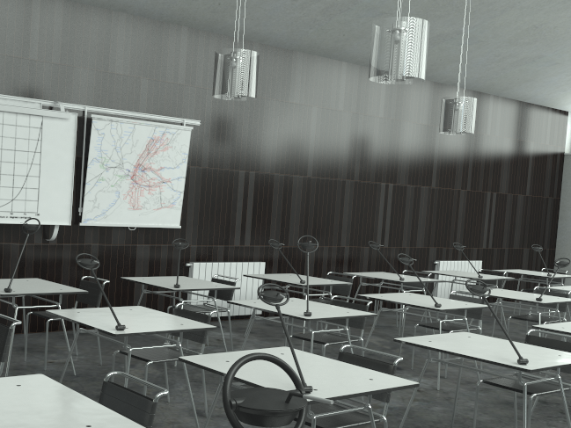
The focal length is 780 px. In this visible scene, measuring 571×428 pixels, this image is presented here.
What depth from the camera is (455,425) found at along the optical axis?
17.2 ft

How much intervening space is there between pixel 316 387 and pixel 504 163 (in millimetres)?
9963

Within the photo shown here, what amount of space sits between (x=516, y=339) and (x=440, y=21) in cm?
379

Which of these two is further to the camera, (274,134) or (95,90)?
(274,134)

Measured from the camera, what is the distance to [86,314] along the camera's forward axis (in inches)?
188

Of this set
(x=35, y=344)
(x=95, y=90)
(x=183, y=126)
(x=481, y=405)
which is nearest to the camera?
(x=481, y=405)

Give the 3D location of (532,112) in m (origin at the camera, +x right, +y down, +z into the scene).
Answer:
(4.01, -1.65, 13.00)

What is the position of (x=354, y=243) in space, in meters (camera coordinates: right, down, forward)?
(0.90, 0.40, 10.38)

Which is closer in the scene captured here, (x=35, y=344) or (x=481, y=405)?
(x=481, y=405)

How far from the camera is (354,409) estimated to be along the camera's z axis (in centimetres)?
343

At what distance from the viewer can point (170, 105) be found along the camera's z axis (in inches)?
329

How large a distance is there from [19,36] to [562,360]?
5528 millimetres

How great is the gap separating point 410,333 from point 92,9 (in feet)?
16.2

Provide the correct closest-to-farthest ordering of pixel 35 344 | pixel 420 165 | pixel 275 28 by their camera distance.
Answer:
pixel 35 344 < pixel 275 28 < pixel 420 165

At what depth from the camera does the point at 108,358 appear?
6575 millimetres

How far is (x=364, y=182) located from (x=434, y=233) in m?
1.68

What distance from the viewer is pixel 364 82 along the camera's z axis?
10346 mm

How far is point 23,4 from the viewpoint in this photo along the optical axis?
725cm

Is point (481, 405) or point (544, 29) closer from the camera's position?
point (481, 405)

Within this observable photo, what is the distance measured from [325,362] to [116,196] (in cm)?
457

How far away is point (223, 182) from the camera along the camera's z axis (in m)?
8.89

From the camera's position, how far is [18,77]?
7224 mm

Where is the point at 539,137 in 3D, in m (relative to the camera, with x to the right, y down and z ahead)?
(4.18, -1.26, 13.18)
